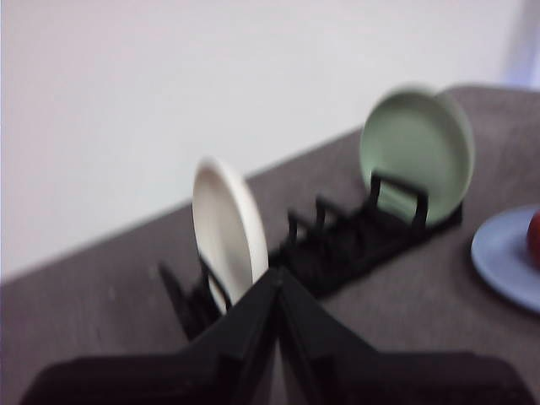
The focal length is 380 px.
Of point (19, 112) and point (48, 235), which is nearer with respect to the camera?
point (19, 112)

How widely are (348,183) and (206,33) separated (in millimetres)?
383

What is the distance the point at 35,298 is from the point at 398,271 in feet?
1.862

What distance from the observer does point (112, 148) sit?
0.703 meters

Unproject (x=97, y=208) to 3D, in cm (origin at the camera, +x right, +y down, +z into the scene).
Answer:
(-33.8, 1.1, 72.8)

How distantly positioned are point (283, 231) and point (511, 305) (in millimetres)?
334

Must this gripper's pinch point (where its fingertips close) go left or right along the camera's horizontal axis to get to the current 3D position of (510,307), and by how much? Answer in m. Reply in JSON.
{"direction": "right", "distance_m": 0.247}

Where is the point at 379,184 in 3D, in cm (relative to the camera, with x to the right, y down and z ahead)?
(15.5, -2.8, 57.7)

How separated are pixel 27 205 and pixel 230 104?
1.352 ft

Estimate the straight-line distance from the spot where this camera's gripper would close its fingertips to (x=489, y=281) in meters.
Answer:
0.393

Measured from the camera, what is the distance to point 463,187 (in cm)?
47.5

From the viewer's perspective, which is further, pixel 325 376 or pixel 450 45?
pixel 450 45

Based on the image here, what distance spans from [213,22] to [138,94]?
0.627 feet

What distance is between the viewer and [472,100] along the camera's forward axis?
93.4 cm

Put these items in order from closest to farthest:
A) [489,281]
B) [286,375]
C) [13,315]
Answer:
[286,375] < [489,281] < [13,315]

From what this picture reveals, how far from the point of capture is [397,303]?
0.450 m

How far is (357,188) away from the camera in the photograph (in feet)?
2.300

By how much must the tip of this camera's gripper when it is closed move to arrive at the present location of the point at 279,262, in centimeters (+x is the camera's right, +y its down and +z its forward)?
(0.4, 5.7, 43.1)

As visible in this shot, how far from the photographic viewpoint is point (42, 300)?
0.615 meters

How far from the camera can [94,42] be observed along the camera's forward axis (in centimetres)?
63.3

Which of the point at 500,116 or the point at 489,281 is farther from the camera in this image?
the point at 500,116

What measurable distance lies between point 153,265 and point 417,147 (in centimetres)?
45.0

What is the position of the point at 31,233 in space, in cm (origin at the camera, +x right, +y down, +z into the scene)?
(-43.8, 5.4, 69.0)

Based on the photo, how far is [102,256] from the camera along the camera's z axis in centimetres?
69.2

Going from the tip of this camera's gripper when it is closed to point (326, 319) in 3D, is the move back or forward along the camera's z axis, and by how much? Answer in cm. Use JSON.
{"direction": "back", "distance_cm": 3.0}

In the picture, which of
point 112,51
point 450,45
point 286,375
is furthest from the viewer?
point 450,45

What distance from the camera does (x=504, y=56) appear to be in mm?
1130
